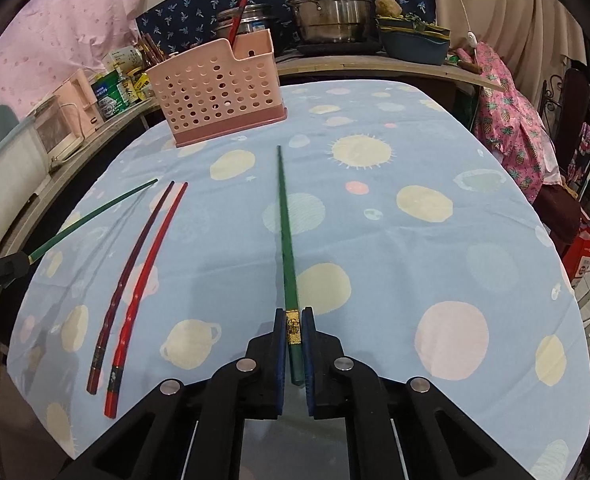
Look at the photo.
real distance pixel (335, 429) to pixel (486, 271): 0.135 m
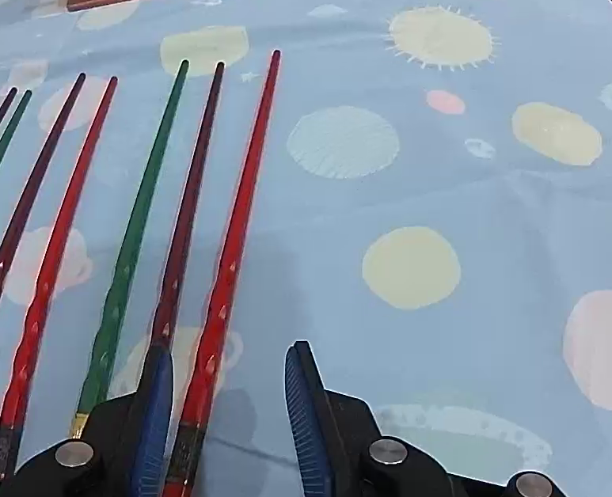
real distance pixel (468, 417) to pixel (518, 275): 0.057 m
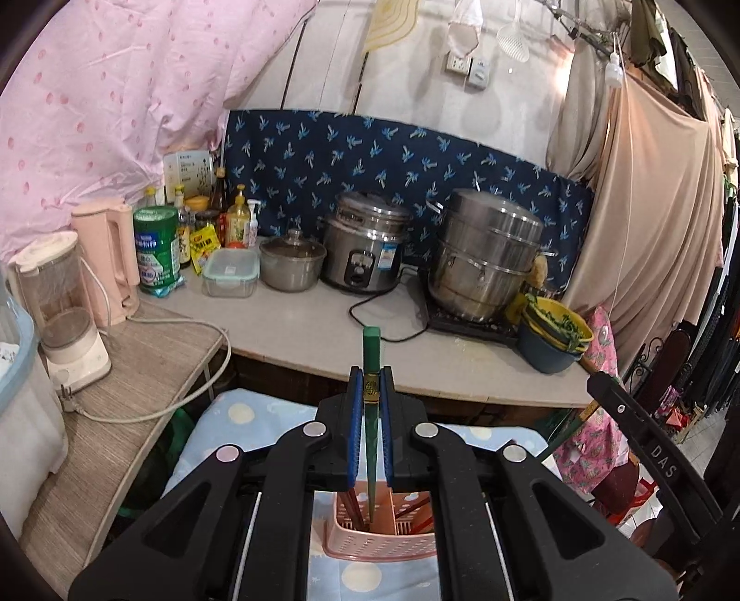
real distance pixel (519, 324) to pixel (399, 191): 0.591 m
